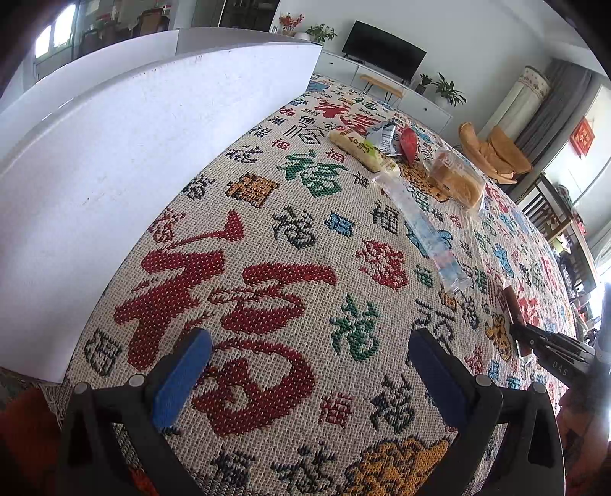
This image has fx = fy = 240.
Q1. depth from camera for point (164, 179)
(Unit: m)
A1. 0.125 m

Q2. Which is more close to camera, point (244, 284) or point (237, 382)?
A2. point (237, 382)

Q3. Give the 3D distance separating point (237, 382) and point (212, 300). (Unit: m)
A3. 0.048 m

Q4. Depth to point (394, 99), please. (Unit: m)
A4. 2.035 m

